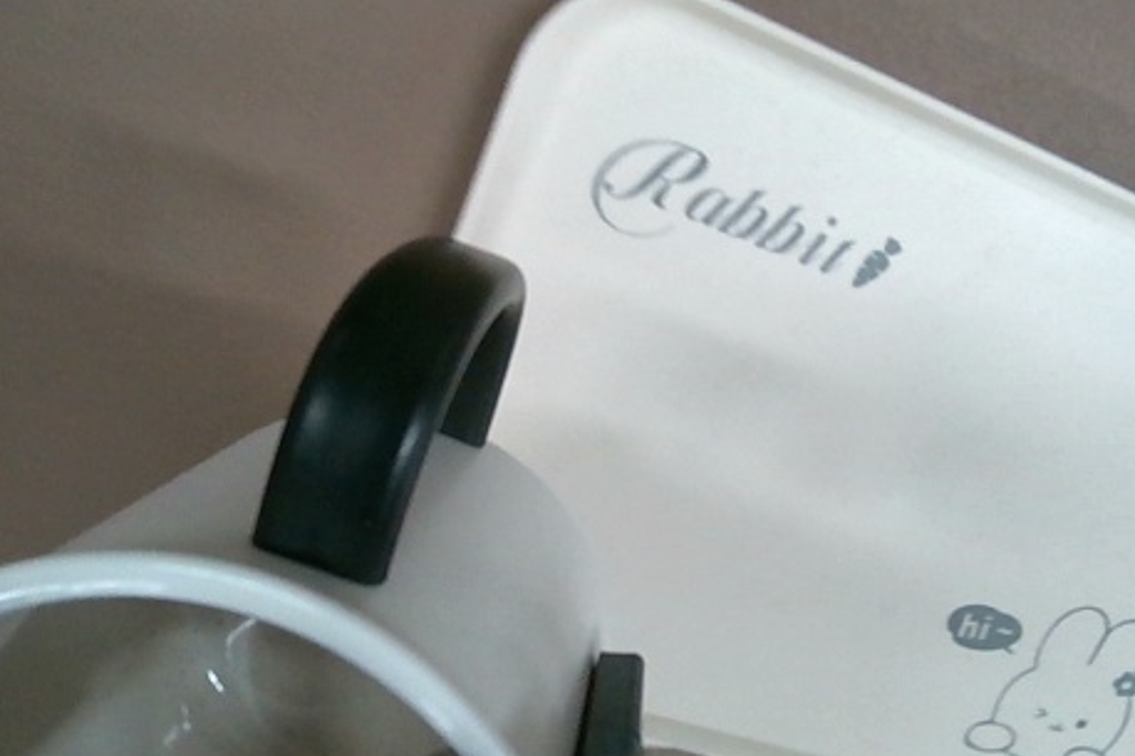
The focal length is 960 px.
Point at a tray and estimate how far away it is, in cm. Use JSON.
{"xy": [975, 474], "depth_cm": 29.4}
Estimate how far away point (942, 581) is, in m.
0.304
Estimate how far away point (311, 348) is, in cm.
25.5
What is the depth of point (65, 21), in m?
0.224
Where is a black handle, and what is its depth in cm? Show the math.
Position in the image: (407, 368)
Edges: (334, 574), (452, 242)
Size in the image = √((452 - 334)² + (574 - 242)²) = 352 px
Real size ≈ 4.3 cm
Distance from the camera = focal length · real size / size in the image = 960 · 4.3 / 352 = 11.7 cm
